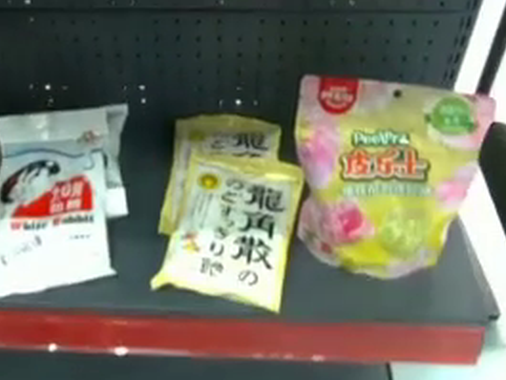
**Question:** If the photo is rotated 180 degrees, on which side of the white packet at x=48, y=253 does the yellow packet at x=226, y=253 appear, left or right?
**Answer:** left

**Question:** The arm sets a ruler down so it separates the yellow packet at x=226, y=253 from the white packet at x=48, y=253. Which side of the ruler is the yellow packet at x=226, y=253 on in the image, left or right?
**Answer:** right

